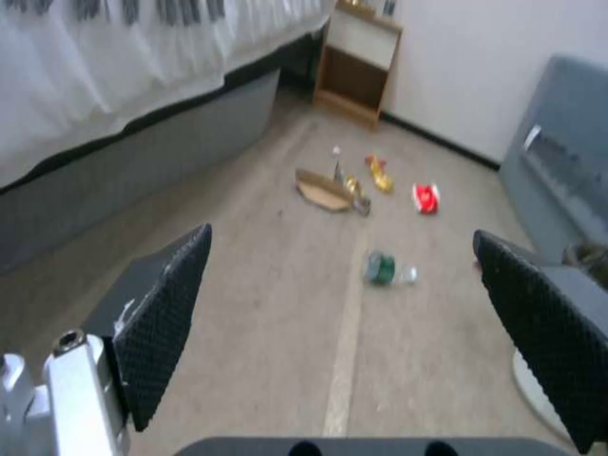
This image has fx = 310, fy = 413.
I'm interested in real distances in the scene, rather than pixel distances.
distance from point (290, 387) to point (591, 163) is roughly 127.1 cm
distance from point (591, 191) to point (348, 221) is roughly 83.7 cm
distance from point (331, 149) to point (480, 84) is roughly 104.3 cm
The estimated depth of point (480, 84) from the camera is 179.3 cm.
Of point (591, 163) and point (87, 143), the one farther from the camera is point (591, 163).
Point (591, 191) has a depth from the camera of 104.5 cm.
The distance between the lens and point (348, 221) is 101.9 cm.
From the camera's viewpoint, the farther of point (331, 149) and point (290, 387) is point (331, 149).
